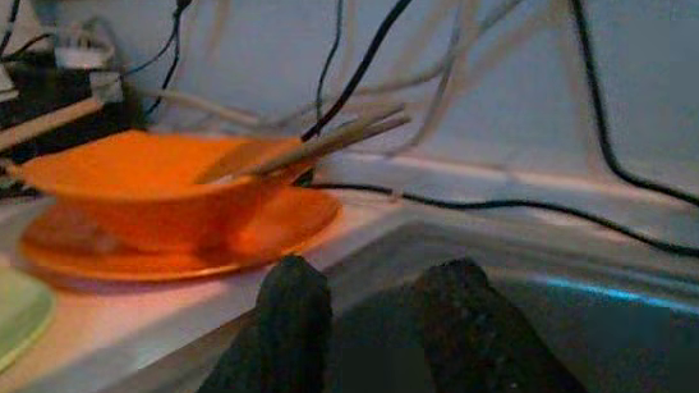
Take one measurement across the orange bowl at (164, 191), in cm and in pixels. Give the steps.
Real size ≈ 13.3 cm
Opposite edges: (30, 185), (270, 197)
Size in pixels = √((270 − 30)² + (197 − 185)²) = 240 px
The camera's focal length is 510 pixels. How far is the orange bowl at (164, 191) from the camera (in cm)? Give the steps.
Distance = focal length × real size / size in pixels = 510 × 13.3 / 240 = 28.3 cm
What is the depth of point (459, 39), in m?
0.386
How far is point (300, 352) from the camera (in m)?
0.073
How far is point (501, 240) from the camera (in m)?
0.366
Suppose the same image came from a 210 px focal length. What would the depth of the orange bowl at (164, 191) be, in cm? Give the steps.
Distance = focal length × real size / size in pixels = 210 × 13.3 / 240 = 11.6 cm
